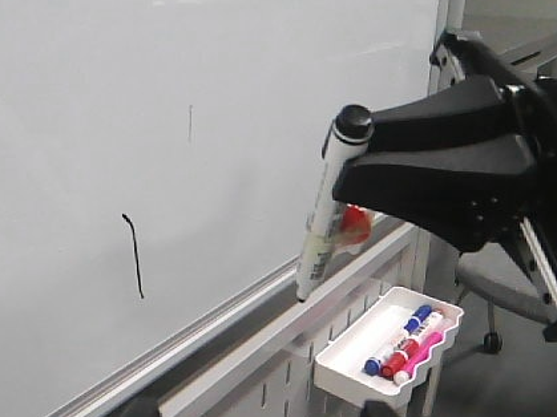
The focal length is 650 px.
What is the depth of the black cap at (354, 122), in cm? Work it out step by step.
Real span ~ 1.4 cm
Edge pixels: (335, 122), (371, 122)
Span in the image = 371 - 335 = 36 px
Depth = focal length * real span / span in the image = 650 * 1.4 / 36 = 25.3 cm
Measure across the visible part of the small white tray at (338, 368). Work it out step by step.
Real span ~ 9.6 cm
Edge pixels: (355, 321), (426, 375)
Span in the image = sqrt((426 - 355)**2 + (375 - 321)**2) = 89 px
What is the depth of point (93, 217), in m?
0.328
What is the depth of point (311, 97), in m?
0.489
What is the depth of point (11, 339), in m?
0.303
